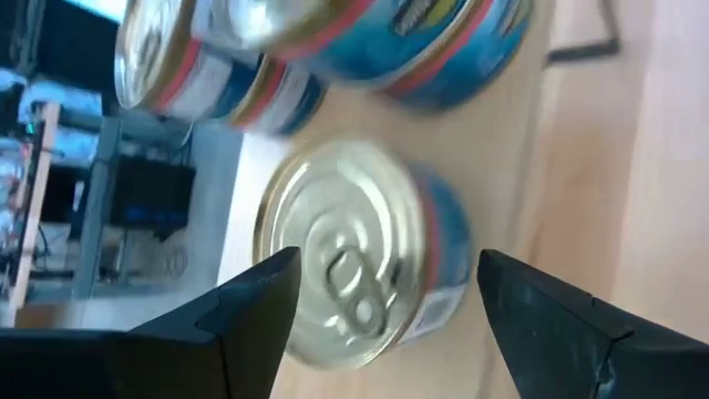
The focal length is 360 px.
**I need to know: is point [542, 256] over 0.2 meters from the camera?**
Yes.

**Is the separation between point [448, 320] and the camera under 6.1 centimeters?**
No.

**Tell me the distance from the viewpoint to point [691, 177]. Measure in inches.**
7.9 inches or so.

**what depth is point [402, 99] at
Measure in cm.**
Around 13.7 centimeters.

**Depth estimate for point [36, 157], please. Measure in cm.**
Estimated at 209.2 centimeters.

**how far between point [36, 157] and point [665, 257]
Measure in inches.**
Somewhere around 111.0 inches.

